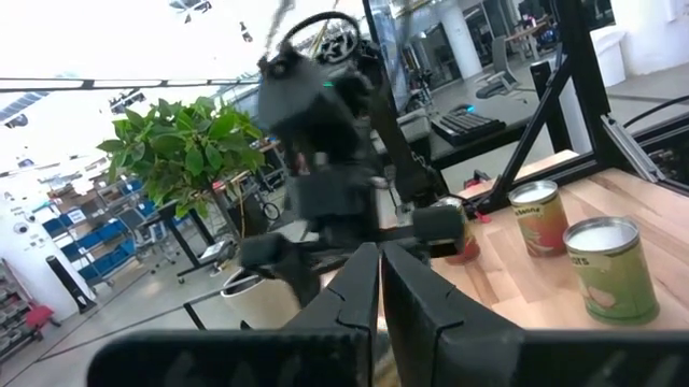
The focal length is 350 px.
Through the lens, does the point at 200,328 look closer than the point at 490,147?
Yes

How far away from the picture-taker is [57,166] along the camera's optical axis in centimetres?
495.9

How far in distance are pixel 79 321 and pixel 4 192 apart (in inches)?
80.78

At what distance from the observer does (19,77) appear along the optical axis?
379.7 centimetres

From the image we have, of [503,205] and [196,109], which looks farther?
[503,205]

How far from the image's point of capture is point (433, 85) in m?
5.188

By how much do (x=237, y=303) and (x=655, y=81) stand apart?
14.707 feet

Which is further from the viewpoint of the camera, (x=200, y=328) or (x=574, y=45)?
(x=574, y=45)

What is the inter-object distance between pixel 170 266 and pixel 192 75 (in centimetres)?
284.6

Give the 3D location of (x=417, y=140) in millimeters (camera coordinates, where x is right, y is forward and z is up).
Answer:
(224, 1120, 182)

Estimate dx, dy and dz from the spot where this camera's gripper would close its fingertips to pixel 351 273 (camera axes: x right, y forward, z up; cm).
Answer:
(-0.9, -2.7, 0.1)

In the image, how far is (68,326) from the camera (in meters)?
4.883

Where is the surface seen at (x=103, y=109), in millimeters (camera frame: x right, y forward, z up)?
(-3415, 4838, 1233)

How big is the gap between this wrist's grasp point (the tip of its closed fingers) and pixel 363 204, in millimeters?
171

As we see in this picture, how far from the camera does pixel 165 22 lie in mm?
4192

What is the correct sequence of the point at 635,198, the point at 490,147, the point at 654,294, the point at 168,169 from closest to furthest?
the point at 654,294 < the point at 168,169 < the point at 635,198 < the point at 490,147

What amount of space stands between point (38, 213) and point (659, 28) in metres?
7.927

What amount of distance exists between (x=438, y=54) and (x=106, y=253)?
591.2 cm

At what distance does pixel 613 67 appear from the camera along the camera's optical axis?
12.365 feet

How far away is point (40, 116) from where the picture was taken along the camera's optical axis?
461.8 cm

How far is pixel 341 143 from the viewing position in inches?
11.87

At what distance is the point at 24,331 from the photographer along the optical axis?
187.47 inches

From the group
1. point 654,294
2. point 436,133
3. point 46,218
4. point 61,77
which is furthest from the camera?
point 46,218

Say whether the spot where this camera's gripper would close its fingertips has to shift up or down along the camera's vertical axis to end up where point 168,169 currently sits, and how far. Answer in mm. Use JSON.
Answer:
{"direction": "up", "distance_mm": 60}

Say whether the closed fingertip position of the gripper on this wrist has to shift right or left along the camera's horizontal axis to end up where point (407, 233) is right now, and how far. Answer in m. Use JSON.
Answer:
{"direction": "right", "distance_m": 0.040}

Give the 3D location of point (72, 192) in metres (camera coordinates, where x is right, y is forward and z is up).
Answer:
(-4.111, 5.160, 0.059)

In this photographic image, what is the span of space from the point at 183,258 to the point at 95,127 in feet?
7.325
